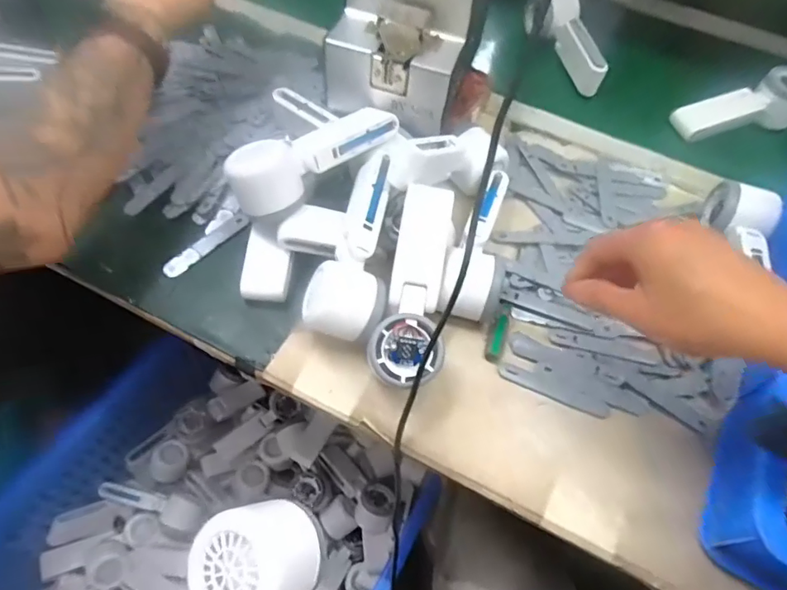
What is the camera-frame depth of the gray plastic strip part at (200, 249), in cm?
50.1
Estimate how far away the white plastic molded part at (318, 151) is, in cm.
46.7
